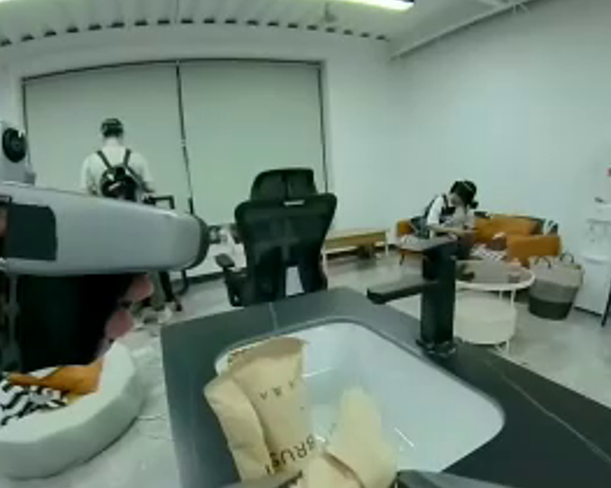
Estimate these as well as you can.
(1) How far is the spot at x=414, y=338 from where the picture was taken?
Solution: 63.0 centimeters.
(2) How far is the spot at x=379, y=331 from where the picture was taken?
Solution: 68.3 centimeters.
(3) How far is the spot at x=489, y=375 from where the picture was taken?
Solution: 46.8 centimeters.
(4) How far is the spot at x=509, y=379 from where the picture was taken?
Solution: 44.8 centimeters.
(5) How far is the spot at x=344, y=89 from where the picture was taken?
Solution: 482.1 centimeters.
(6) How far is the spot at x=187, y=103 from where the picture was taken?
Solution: 438.6 centimeters.
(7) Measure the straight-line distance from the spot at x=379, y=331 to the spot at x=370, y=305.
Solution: 15.9 centimeters.
